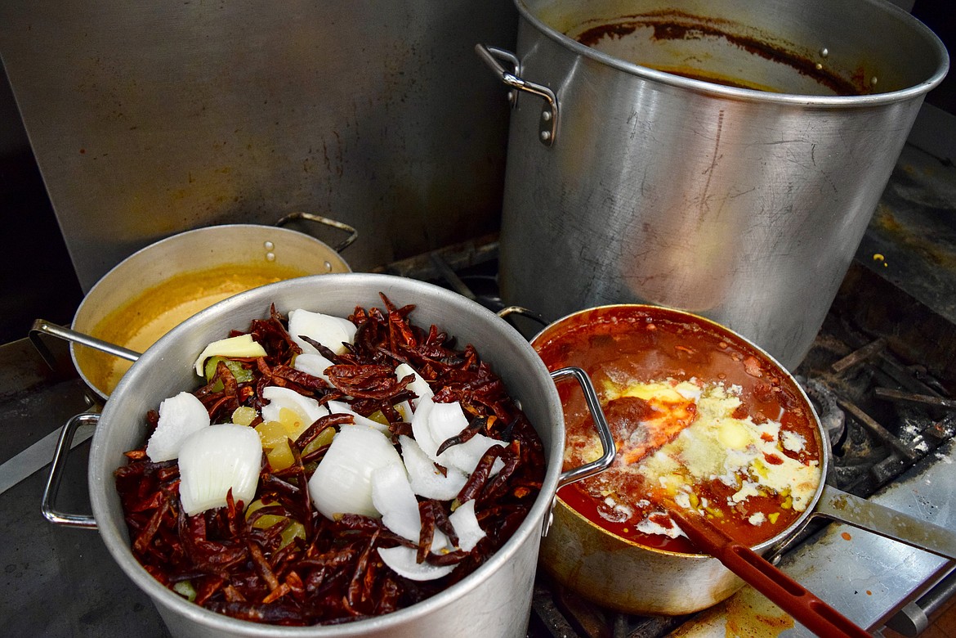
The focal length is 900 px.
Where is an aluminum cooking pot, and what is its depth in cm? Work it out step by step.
Location: (185, 287)
Endpoints: (42, 353), (337, 221)
Size in pixels = sqrt((337 - 42)^2 + (353 - 221)^2) = 323 px
Actual size ≈ 34.0 cm
Depth = focal length * actual size / size in pixels = 900 * 34.0 / 323 = 94.7 cm
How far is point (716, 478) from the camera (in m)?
0.739
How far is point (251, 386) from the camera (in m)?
0.694
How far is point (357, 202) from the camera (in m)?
1.117
